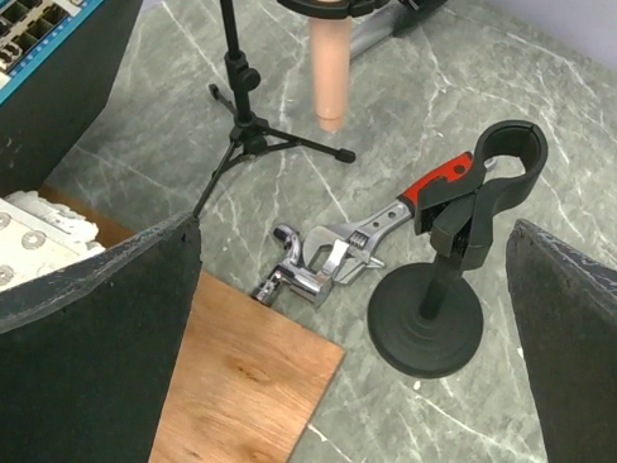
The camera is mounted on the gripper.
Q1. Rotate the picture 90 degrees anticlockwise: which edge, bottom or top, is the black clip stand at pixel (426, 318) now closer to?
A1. top

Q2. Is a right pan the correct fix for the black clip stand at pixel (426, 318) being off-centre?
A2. yes

